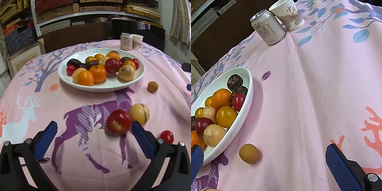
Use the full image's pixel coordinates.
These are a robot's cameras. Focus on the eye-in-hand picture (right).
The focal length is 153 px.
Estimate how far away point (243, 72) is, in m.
0.32
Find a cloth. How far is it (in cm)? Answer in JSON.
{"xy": [326, 95], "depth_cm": 18.0}
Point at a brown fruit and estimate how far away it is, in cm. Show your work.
Position in the image: (249, 153)
Edges: (242, 146), (258, 162)
Size in the image = √((258 − 242)² + (162 − 146)²) = 23 px
Real size ≈ 3.0 cm
Distance = focal length × real size ÷ size in the image = 153 × 3.0 ÷ 23 = 20.0 cm
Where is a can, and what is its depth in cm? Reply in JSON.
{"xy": [268, 27], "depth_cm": 35.6}
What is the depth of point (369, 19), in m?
0.19
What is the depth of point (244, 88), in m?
0.28
